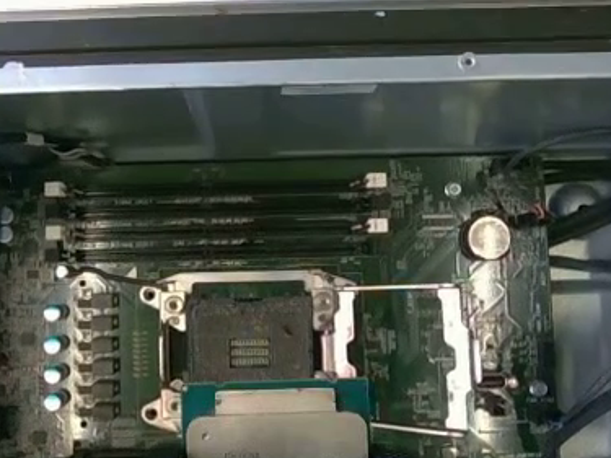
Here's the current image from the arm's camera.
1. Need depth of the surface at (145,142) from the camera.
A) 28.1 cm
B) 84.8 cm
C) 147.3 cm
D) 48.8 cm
A
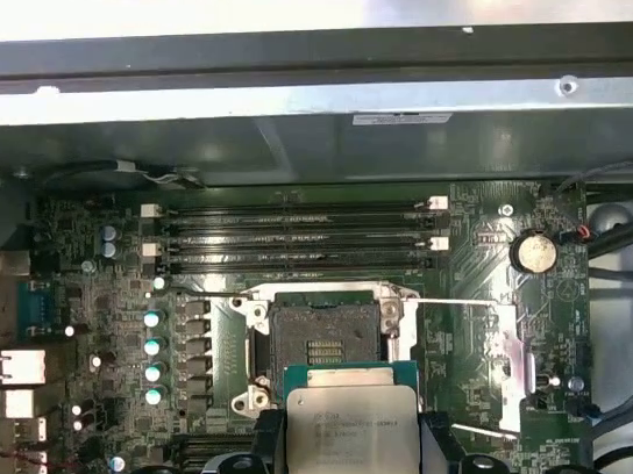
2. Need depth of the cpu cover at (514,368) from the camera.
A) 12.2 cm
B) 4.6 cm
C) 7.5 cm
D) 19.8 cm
D
